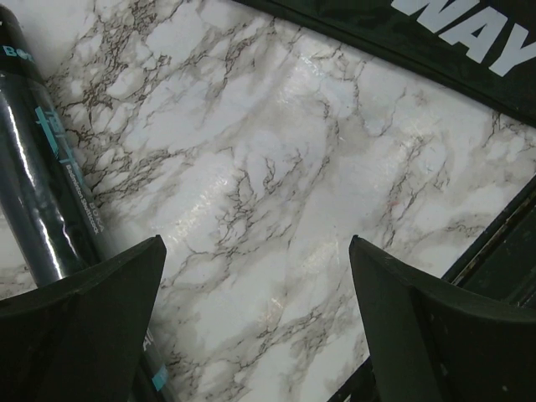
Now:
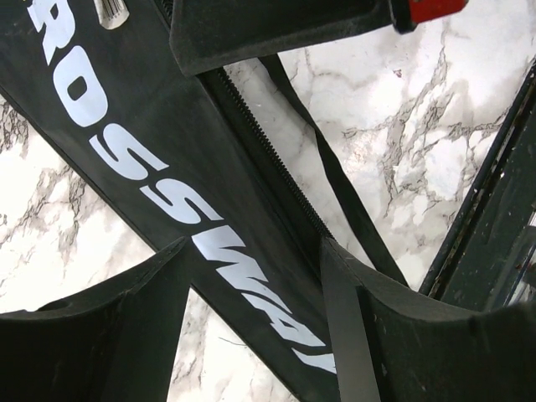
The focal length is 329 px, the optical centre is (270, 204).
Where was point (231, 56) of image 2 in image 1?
moved
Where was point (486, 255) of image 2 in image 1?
out of view
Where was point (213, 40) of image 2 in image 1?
moved
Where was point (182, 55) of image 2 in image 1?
moved
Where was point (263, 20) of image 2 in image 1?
moved
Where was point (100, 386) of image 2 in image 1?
on the gripper
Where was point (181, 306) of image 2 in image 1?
on the gripper
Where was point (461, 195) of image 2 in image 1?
out of view
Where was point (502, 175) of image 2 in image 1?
out of view
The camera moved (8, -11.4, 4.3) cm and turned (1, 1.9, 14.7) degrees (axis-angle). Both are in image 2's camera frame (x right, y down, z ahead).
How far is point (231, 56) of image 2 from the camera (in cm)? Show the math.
Match in image 1: it moved, so can't triangulate
Depth: about 10.0 cm
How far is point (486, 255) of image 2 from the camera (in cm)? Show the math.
Match in image 1: out of view, so can't triangulate
Depth: about 30.2 cm
